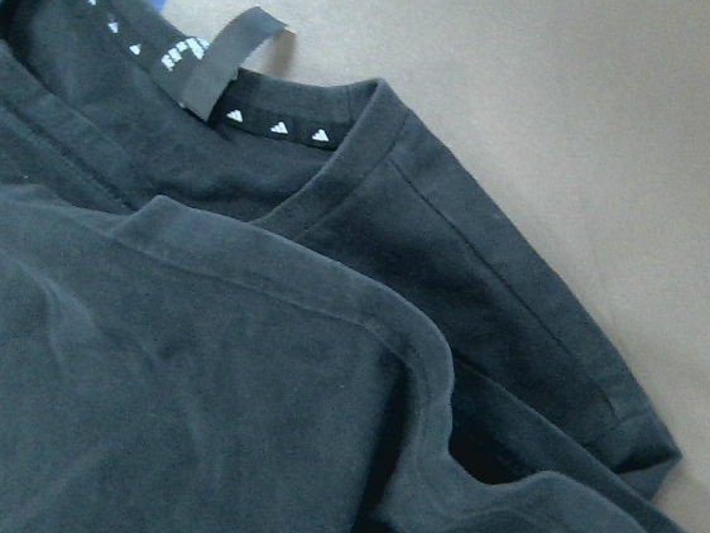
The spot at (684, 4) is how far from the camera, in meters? 0.206 meters
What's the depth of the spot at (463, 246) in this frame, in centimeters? 21.1 centimeters
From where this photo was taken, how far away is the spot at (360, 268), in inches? 8.9 inches
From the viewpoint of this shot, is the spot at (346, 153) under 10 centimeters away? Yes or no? No
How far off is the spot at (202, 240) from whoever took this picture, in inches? 8.6 inches
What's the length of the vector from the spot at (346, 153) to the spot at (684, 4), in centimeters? 12.8 centimeters
